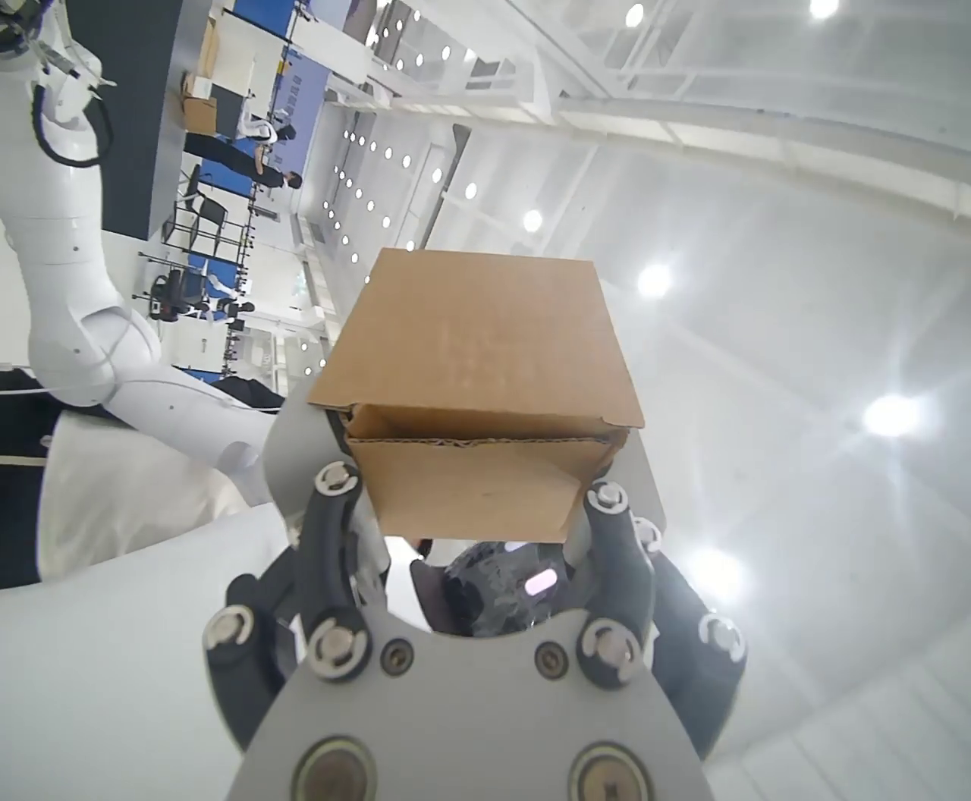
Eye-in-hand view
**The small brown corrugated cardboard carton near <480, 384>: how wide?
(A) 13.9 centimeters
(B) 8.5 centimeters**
B

